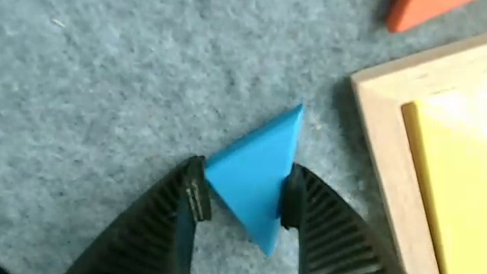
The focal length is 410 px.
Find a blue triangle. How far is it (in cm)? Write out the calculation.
Location: (247, 174)
Endpoints: (207, 164), (283, 180)
Apparent size = √((283 − 207)² + (180 − 164)²) = 78 px
Actual size ≈ 2.1 cm
Distance from the camera = focal length × actual size ÷ apparent size = 410 × 2.1 ÷ 78 = 11.0 cm
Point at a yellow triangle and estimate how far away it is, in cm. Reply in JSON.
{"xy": [472, 138], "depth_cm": 10.9}
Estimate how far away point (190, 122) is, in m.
0.11
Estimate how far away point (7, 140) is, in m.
0.12
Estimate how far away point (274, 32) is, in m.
0.10
